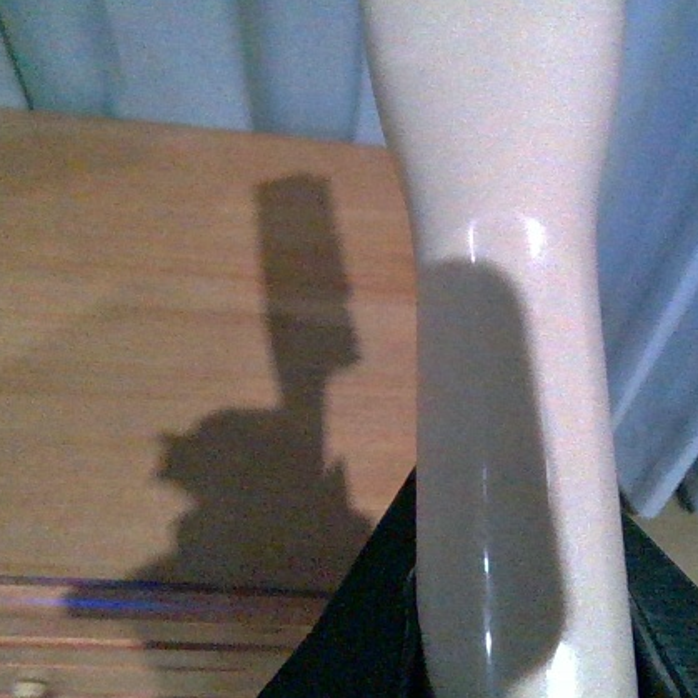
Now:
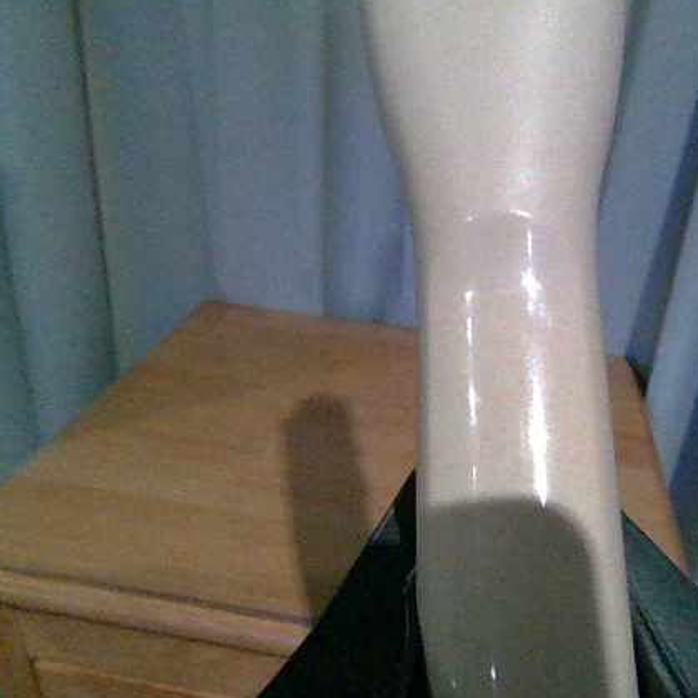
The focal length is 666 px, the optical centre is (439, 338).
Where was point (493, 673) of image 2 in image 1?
moved
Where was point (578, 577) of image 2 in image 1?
on the gripper
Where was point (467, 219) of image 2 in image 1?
moved
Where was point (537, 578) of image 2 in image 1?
moved
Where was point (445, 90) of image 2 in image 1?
moved
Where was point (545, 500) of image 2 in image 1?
moved
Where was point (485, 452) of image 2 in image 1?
moved
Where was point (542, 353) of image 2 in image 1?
moved
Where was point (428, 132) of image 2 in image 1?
moved
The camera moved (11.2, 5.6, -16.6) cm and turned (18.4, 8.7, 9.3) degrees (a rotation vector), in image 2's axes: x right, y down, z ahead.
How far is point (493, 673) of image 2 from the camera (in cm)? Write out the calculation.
Match in image 1: it moved, so can't triangulate
Estimated depth ≈ 6.5 cm
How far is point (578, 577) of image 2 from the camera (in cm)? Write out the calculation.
Match in image 1: it moves with the camera, so can't triangulate
Estimated depth ≈ 6.8 cm
